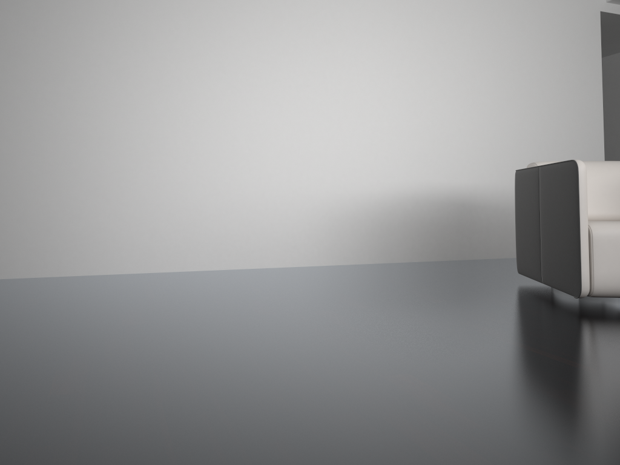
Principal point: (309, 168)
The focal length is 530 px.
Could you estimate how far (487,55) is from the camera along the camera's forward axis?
14.8ft

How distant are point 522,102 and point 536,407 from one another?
12.5ft

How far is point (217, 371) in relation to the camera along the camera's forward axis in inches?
57.6

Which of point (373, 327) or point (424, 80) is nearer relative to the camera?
point (373, 327)

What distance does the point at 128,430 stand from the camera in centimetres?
108

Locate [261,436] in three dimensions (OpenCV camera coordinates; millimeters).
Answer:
(-96, 532, 1058)

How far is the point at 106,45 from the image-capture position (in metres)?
3.44

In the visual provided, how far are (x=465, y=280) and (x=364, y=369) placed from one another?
73.5 inches

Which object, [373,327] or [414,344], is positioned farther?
[373,327]

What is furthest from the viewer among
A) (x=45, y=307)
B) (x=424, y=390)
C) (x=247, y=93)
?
(x=247, y=93)

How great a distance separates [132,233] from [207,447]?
8.54 feet

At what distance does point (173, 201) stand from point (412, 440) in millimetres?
2740

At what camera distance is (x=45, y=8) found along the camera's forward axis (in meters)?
3.33

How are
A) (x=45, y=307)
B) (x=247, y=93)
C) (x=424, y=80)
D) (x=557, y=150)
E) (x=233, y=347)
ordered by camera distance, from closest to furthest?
(x=233, y=347) → (x=45, y=307) → (x=247, y=93) → (x=424, y=80) → (x=557, y=150)

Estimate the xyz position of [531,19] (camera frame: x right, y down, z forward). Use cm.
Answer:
(196, -131, 470)

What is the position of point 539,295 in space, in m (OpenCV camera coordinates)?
(1.15, 0.64, 2.67)

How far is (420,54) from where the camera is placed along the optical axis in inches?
168

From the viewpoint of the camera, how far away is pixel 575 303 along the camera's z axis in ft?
8.15

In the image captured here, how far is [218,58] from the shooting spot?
12.1 ft

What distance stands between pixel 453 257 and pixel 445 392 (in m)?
3.08

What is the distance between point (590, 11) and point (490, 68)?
132 cm

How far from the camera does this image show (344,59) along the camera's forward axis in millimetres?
4036

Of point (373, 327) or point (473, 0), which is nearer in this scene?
point (373, 327)
